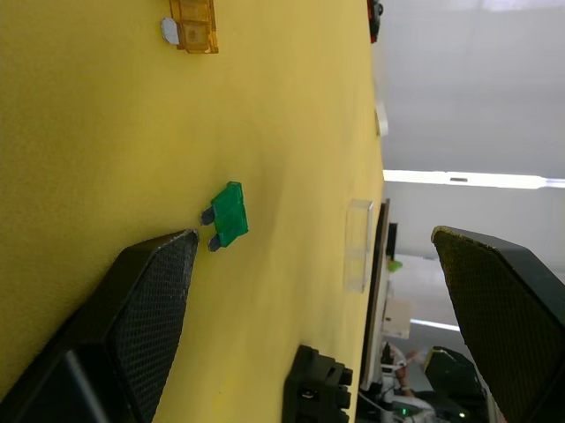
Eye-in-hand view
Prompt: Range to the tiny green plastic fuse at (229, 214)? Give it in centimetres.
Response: ~11.4 centimetres.

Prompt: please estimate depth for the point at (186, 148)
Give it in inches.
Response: ~3.8 inches.

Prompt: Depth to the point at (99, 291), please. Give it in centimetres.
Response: ~6.4 centimetres.

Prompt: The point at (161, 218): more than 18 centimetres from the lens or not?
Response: No.

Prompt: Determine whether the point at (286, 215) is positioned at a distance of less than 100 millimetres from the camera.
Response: No.

